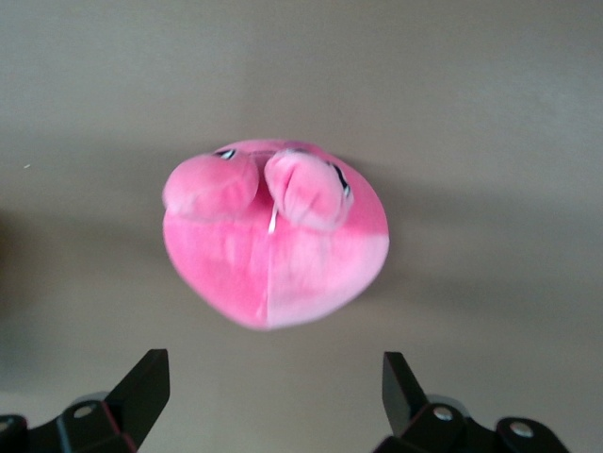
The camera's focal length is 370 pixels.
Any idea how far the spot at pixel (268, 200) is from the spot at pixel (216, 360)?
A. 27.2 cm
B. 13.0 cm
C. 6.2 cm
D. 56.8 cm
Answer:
A. 27.2 cm
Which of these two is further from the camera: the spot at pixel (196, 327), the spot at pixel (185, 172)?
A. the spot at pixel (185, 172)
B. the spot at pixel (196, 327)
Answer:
B. the spot at pixel (196, 327)
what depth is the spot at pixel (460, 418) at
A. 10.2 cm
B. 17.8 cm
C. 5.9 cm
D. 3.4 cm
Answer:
A. 10.2 cm
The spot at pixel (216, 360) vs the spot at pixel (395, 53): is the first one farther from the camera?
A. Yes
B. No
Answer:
A. Yes
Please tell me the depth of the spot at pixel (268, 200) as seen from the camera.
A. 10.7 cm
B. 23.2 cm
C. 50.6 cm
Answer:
B. 23.2 cm
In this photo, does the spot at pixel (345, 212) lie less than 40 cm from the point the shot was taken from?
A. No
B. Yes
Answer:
B. Yes
